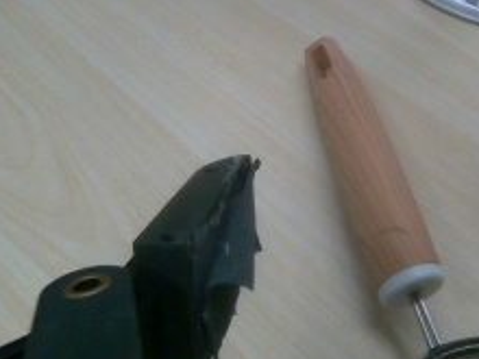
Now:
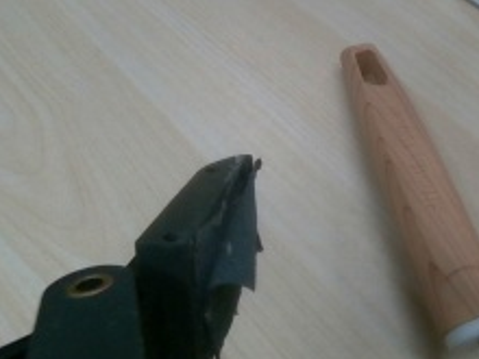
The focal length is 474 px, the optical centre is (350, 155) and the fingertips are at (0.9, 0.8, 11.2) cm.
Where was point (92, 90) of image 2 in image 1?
[78, 92]
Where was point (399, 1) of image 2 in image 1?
[364, 5]
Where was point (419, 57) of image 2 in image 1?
[383, 52]
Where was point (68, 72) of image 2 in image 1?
[55, 78]
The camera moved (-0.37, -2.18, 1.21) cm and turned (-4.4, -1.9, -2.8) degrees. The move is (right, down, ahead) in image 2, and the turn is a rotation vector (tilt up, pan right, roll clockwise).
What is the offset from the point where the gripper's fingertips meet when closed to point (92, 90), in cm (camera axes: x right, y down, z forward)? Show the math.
Same point in image 1: (78, 92)
Lens distortion: small
With the camera's turn undone = (78, 92) rotated by (4.4, 1.9, 2.8) degrees = (99, 43)
Disparity in y = 43 - 90 = -47 px
Pixels from centre = 43 - 155 = -112 px
Depth = (focal length * move down - pixels from centre * move ahead) / disparity = (474 * (-2.18) - (-112) * 1.21) / (-47) = (-1033.32 - (-135.52)) / (-47) = -897.8 / (-47) = 19.1 cm
Right of the camera = (x - centre x) * depth / focal length = (92 - 350) * 19.1 / 474 = -10.4 cm
Down from the camera = (y - centre y) * depth / focal length = (90 - 155) * 19.1 / 474 = -2.6 cm
From the fingertips = (right, down, depth) - fingertips = (-10.4, -2.6, 19.1) - (0.9, 0.8, 11.2) = (-11.3, -3.4, 7.9) cm
Between the fingers? no
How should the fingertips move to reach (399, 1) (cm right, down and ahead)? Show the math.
Same point in image 1: (364, 5)
Lens distortion: small
With the camera's turn undone = (364, 5) rotated by (4.4, 1.9, 2.8) degrees = (389, -35)
Disparity in y = -35 - 1 = -36 px
Pixels from centre = -35 - 155 = -190 px
Depth = (focal length * move down - pixels from centre * move ahead) / disparity = (474 * (-2.18) - (-190) * 1.21) / (-36) = (-1033.32 - (-229.9)) / (-36) = -803.42 / (-36) = 22.3 cm
Right of the camera = (x - centre x) * depth / focal length = (399 - 350) * 22.3 / 474 = 2.3 cm
Down from the camera = (y - centre y) * depth / focal length = (1 - 155) * 22.3 / 474 = -7.2 cm
From the fingertips = (right, down, depth) - fingertips = (2.3, -7.2, 22.3) - (0.9, 0.8, 11.2) = (1.4, -8.0, 11.1) cm
Between the fingers? no
